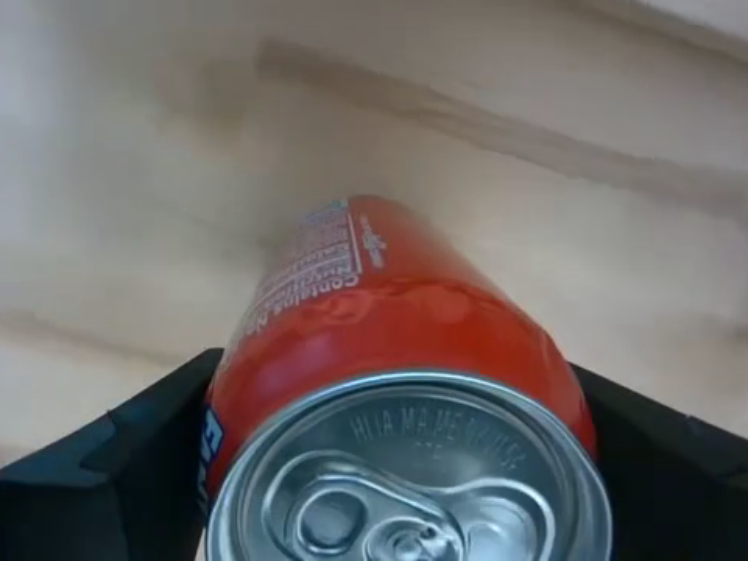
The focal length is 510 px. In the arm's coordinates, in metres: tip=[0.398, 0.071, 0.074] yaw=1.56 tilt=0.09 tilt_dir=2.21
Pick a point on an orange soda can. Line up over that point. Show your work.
Orange soda can: at (377, 314)
Spot straight below the gripper: (381, 373)
Gap right in the picture ≈ -0.005 m
Gap up in the picture ≈ 0.023 m
Picture right, in the arm's axes = (cos(yaw), sin(yaw)) = (cos(1.56), sin(1.56)) = (0.011, 1.000)
Picture up, in the arm's axes = (-sin(yaw), cos(yaw)) = (-1.000, 0.011)
Move = gap right × picture right + gap up × picture up = -0.005 × (0.011, 1.000) + 0.023 × (-1.000, 0.011) = (-0.023, -0.005) m
Target = tip + move = (0.398, 0.071) + (-0.023, -0.005) = (0.375, 0.066) m
Length of the move = √((-0.023)² + (-0.005)²) = 0.024 m
Lined up before moving (within 0.02 m)? 0.024 ≥ 0.02, so no
